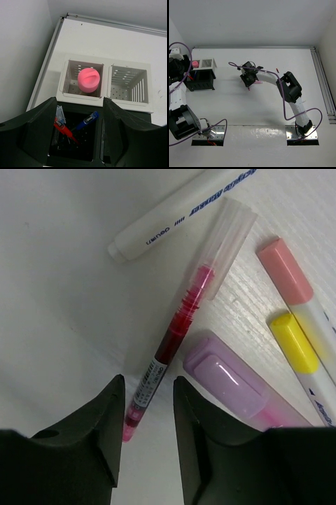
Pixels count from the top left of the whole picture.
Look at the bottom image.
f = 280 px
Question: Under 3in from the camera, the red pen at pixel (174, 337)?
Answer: No.

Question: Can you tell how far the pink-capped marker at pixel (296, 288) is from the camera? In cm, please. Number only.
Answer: 13

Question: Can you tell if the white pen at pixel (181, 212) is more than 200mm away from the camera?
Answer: No.

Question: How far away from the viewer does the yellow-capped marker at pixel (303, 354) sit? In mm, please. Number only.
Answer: 139

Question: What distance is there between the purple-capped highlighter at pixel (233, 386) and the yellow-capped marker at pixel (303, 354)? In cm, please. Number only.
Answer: 4

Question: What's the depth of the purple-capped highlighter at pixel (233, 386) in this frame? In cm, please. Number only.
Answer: 14

